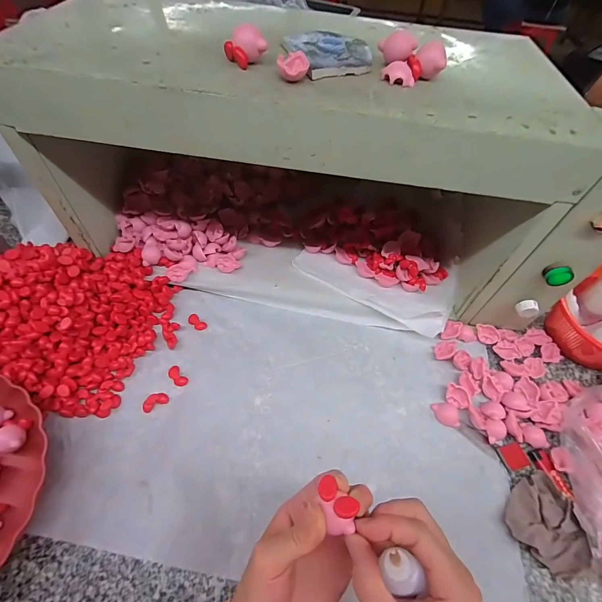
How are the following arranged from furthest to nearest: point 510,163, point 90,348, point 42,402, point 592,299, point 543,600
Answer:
point 592,299, point 90,348, point 42,402, point 543,600, point 510,163

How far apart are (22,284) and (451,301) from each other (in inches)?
23.44

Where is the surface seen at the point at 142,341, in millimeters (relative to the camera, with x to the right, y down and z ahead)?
(-217, 56, 441)

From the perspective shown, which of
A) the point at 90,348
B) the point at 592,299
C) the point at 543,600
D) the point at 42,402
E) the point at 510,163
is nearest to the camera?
the point at 510,163

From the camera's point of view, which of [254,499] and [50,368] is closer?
[254,499]

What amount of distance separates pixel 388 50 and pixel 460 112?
0.343ft

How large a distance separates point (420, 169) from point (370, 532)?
30.5cm

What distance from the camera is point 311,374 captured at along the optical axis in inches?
17.70

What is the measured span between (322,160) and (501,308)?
0.36 meters

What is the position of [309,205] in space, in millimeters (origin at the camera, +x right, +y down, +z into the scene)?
(16, -179, 604)

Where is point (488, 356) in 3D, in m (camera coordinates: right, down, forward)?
(0.283, 0.083, 0.486)

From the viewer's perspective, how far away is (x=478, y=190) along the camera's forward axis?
1.040 ft

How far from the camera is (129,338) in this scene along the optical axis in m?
0.45

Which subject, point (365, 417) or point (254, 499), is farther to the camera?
point (365, 417)

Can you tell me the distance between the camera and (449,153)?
29.4 cm

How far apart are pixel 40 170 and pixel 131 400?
0.29 metres

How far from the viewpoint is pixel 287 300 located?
501 millimetres

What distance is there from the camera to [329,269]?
0.53 m

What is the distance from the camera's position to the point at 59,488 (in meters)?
0.36

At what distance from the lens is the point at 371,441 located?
40.3 centimetres

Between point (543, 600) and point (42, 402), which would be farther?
point (42, 402)

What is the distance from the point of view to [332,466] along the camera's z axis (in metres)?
0.38

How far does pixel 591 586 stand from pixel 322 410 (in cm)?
32.8
